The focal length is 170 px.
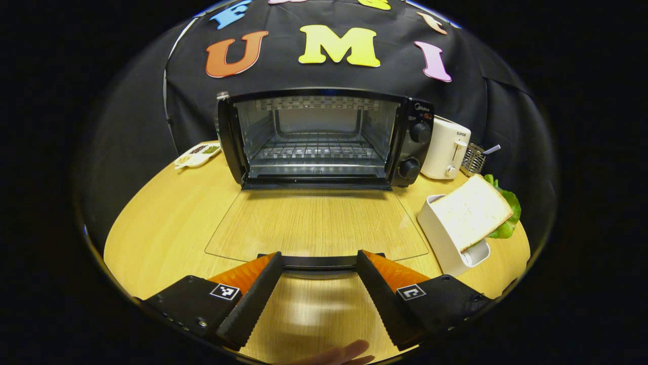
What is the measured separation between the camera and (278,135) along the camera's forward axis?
38.5 centimetres

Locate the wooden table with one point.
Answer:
(167, 223)

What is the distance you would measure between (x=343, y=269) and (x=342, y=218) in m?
0.094

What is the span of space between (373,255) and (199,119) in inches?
33.82

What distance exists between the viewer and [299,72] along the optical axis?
47.7 centimetres

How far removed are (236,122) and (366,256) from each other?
25.4 cm

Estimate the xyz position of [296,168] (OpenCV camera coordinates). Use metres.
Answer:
(-0.044, -0.033, 0.272)

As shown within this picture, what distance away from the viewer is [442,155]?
268mm

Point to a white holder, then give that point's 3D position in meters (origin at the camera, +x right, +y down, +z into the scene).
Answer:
[445, 241], at (0.152, 0.077, 0.145)

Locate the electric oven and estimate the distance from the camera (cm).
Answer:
(324,139), 38.3 cm

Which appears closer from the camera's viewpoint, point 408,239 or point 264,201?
point 408,239

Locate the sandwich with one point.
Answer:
(471,210)

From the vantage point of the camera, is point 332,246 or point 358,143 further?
point 358,143

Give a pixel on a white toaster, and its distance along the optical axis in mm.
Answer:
(446, 154), 263 mm

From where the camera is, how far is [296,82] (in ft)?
1.650

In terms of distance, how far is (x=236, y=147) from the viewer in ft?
0.727

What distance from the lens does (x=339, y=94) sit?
0.180 metres

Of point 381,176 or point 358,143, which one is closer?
point 381,176

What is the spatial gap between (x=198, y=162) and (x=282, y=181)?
30.5 cm

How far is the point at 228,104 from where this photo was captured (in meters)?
0.173

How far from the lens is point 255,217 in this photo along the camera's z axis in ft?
0.763

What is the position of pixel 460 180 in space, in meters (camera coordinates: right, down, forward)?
(0.371, -0.015, 0.317)
